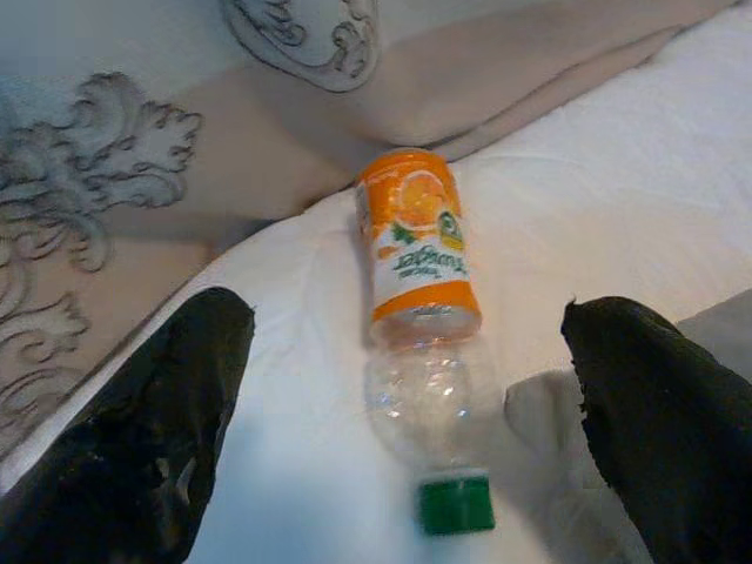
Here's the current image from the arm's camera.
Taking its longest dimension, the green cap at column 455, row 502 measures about 32 mm.
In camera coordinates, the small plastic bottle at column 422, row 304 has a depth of 225 mm.
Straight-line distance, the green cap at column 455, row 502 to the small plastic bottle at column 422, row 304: 87 mm.
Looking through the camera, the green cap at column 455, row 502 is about 206 mm away.
